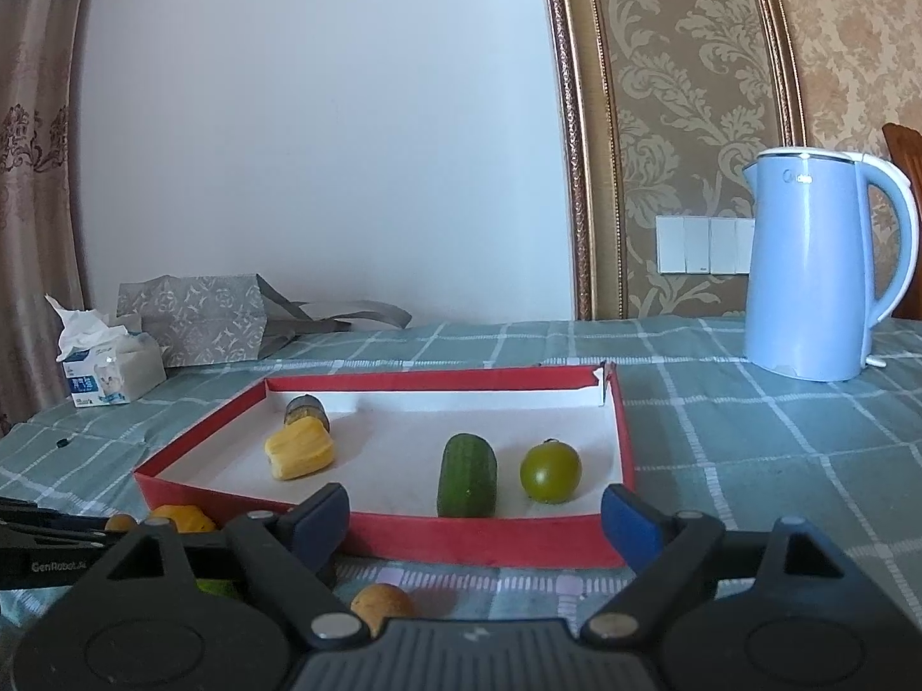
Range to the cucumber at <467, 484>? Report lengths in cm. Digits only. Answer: 24.3
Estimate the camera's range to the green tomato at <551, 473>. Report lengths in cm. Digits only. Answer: 24.9
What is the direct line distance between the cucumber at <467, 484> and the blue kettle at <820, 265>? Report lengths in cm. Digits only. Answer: 39.9
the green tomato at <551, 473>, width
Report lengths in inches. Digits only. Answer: 1.4
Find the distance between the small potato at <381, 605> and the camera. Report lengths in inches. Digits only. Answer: 7.0
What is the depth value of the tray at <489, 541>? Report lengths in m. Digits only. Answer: 0.209
